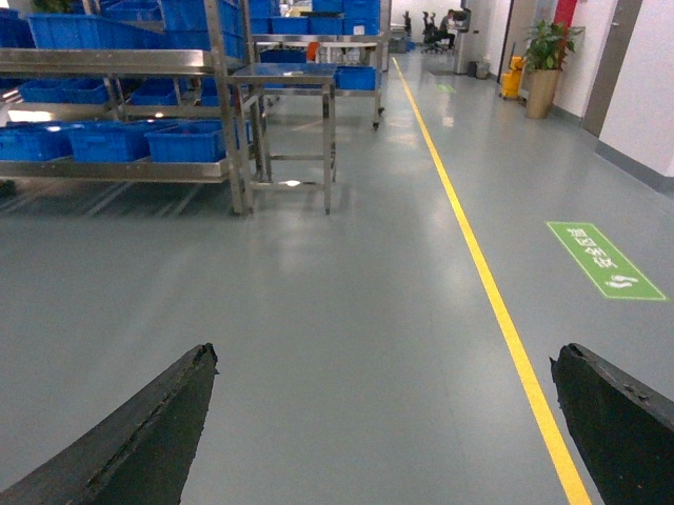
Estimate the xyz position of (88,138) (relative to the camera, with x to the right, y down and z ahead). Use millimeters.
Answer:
(-1372, -668, 2264)

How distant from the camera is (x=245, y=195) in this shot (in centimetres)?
252.8

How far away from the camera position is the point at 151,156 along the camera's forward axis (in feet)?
7.890

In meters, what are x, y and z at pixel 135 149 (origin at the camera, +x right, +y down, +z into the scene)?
(-1.166, -0.628, 2.354)

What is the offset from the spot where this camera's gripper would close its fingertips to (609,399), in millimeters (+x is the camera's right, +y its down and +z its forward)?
(43, 4, -18)

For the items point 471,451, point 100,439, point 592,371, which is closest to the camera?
point 100,439

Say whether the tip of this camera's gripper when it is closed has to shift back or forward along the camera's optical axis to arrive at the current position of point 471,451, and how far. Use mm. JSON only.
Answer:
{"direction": "forward", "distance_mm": 1096}

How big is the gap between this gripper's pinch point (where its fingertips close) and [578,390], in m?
0.043

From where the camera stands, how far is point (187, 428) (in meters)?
0.086

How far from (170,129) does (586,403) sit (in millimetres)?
2814

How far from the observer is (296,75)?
2.189m

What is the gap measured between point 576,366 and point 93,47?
8.318 feet

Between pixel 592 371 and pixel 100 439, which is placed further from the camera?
pixel 592 371

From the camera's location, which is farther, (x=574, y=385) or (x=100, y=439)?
(x=574, y=385)

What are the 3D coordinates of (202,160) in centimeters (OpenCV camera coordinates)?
(-75.9, -54.7, 226.5)

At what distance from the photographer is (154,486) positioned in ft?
0.245

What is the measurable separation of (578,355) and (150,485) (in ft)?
0.296

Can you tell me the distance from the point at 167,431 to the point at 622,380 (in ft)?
0.297

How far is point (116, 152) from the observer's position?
2286 millimetres

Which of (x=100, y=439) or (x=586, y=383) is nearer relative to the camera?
(x=100, y=439)

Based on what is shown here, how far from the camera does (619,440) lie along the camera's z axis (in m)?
0.081

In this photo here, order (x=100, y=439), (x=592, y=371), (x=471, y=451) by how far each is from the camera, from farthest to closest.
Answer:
(x=471, y=451), (x=592, y=371), (x=100, y=439)

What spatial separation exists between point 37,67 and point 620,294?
2.913 meters

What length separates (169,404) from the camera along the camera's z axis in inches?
3.04

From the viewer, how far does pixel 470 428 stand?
4.146ft

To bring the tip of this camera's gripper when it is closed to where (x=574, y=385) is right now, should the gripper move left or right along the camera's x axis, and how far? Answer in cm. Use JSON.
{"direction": "right", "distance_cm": 4.2}
